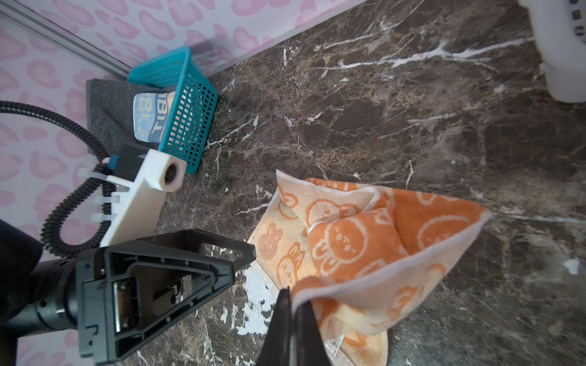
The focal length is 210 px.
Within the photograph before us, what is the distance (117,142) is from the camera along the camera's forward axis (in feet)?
1.833

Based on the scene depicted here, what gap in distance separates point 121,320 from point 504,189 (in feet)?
1.071

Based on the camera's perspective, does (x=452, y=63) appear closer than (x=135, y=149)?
No

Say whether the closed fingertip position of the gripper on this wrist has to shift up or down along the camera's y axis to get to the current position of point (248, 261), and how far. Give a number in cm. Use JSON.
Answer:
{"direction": "down", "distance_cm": 2.9}

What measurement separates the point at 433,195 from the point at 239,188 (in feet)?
1.020

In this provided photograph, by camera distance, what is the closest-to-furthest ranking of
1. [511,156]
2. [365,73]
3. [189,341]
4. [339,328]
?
[339,328]
[511,156]
[365,73]
[189,341]

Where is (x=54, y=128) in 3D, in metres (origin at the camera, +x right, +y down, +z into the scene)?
(-0.597, -0.129, 0.515)

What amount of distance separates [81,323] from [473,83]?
39.6 cm

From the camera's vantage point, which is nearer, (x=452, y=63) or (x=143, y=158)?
(x=143, y=158)

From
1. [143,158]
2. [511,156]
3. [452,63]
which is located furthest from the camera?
[452,63]

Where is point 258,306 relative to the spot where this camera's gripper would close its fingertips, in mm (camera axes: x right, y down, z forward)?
(-51, 132, 229)

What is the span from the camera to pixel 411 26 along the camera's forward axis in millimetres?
275

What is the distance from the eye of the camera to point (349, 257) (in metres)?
0.214

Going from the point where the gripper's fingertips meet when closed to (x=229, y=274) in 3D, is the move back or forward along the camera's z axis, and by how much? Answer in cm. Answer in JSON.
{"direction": "forward", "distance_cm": 5.0}

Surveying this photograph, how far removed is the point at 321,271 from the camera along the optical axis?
0.229 m

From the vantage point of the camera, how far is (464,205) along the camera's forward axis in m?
0.195

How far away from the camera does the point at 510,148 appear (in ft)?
0.653

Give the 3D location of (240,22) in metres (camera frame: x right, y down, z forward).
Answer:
(-0.107, -0.317, 0.431)

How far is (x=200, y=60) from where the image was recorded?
55.0 cm

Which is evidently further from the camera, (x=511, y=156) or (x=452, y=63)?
(x=452, y=63)

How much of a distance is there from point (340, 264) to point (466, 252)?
0.123 m

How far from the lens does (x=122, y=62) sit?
0.594m

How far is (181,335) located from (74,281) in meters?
0.332

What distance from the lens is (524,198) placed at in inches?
7.37

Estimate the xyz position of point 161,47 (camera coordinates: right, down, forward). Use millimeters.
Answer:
(-330, -324, 522)

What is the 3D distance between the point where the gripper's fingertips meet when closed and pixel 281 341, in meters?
0.031

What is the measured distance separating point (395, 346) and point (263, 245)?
0.688 ft
